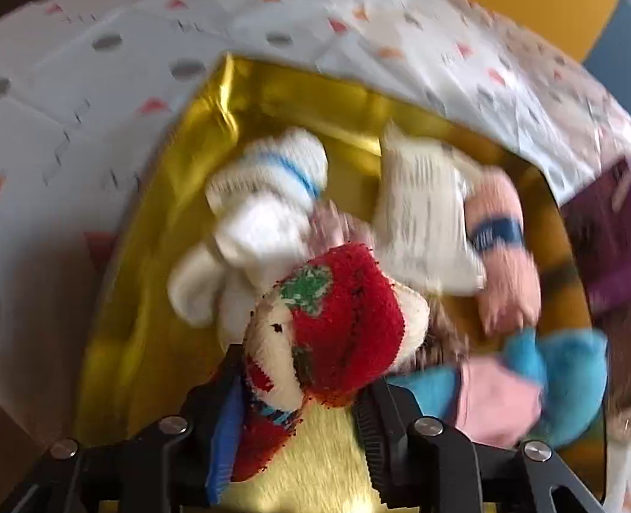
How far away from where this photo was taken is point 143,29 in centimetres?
29.6

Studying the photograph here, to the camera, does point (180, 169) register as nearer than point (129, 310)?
No

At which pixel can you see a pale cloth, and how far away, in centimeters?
(19,119), 20.4 centimeters

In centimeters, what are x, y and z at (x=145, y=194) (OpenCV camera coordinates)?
(-7.4, -2.7, 14.9)

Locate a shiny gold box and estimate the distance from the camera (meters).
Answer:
[133, 294], 0.156 meters

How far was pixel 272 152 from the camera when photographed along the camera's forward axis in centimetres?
18.6

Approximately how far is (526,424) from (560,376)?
3.1 centimetres

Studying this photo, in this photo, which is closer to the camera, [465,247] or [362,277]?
[362,277]

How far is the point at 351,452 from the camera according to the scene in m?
0.166

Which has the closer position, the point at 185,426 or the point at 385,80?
the point at 185,426

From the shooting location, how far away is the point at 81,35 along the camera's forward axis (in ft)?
0.895

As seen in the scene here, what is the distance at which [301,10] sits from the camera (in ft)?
1.226

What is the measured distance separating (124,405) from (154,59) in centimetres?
28.5

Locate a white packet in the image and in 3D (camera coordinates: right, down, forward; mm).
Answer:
[424,210], at (64, -27, 210)

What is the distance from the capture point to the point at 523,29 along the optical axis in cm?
69.2

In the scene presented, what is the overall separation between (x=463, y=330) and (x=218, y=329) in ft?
0.490

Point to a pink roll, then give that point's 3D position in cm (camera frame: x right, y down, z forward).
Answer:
(502, 245), at (12.1, -0.7, 21.8)

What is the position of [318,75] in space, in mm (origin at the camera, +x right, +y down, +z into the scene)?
(3, -128, 240)

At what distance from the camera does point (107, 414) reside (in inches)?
5.14

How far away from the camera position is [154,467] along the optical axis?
6.0 centimetres

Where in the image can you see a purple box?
(629,240)

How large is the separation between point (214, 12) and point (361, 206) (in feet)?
0.938
